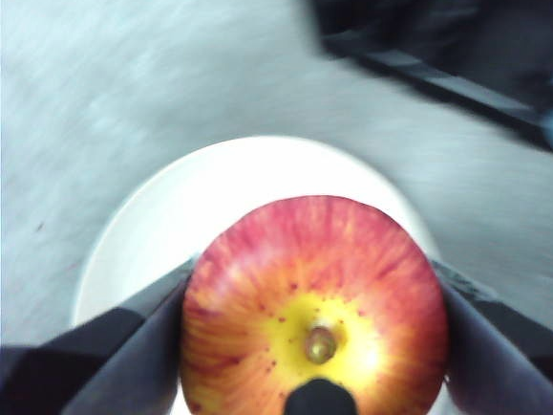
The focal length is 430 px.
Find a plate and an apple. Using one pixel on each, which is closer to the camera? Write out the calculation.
Plate: at (175, 214), depth: about 28.8 cm
Apple: at (315, 288), depth: about 10.0 cm
Comparison: 10.0 < 28.8
Closer: apple
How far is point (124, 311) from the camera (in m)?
0.096
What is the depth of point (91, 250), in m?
0.289
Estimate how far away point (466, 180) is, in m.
0.264
